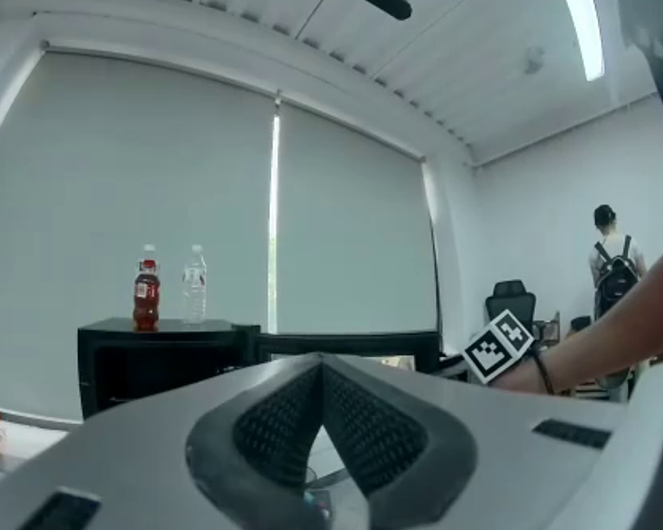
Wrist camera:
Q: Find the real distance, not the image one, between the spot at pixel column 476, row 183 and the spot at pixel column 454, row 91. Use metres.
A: 1.41 meters
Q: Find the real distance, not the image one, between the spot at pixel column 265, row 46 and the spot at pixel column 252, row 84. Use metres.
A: 0.29 meters
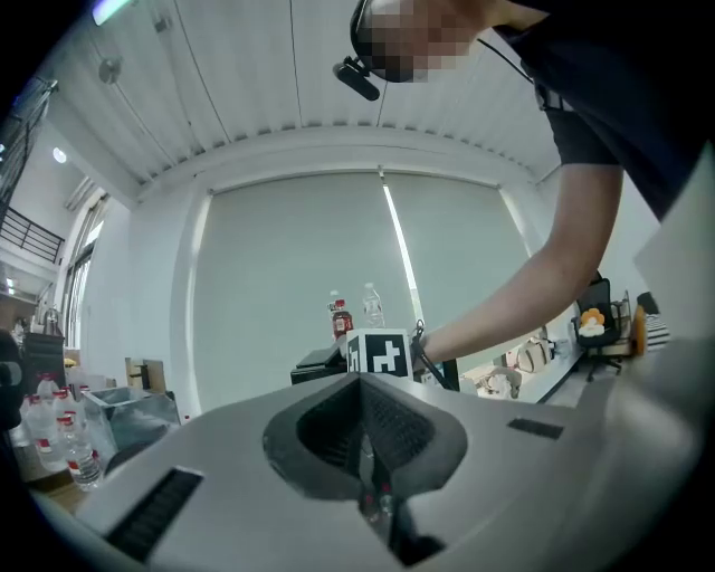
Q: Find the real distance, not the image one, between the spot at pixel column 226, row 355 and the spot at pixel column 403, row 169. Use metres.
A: 2.32 meters
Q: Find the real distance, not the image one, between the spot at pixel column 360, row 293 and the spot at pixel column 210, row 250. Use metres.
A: 1.31 meters
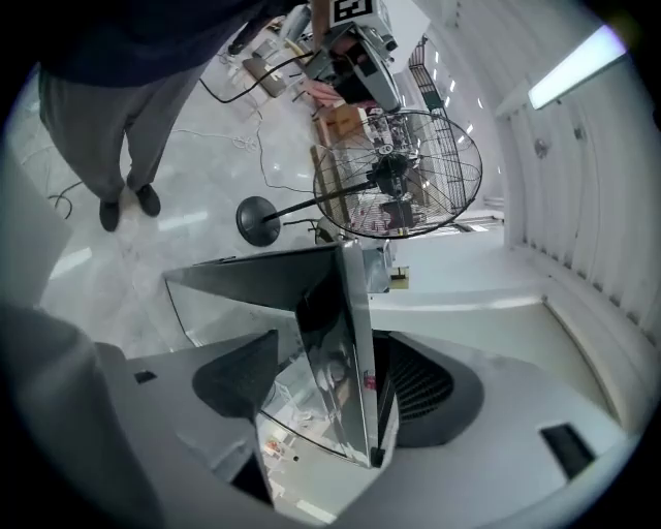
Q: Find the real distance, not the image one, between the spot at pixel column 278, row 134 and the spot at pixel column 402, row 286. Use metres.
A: 2.19 meters
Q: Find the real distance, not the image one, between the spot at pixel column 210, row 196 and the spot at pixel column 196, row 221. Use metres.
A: 0.20 meters
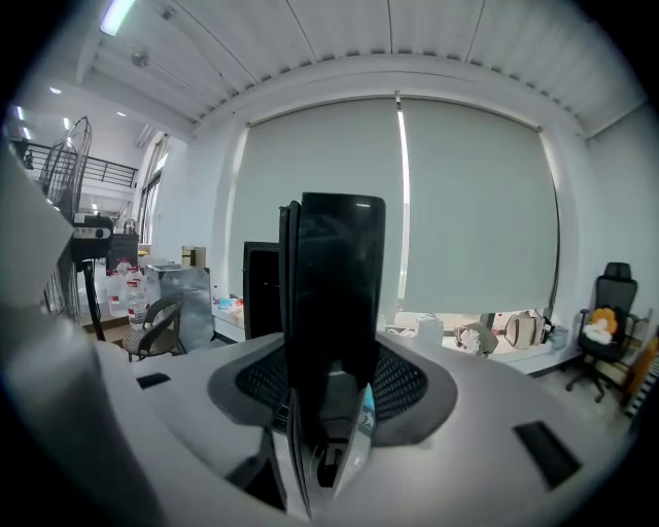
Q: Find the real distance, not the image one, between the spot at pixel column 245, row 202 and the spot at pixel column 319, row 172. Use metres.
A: 0.87 meters
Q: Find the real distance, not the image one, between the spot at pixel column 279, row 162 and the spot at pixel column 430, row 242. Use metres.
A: 1.55 meters
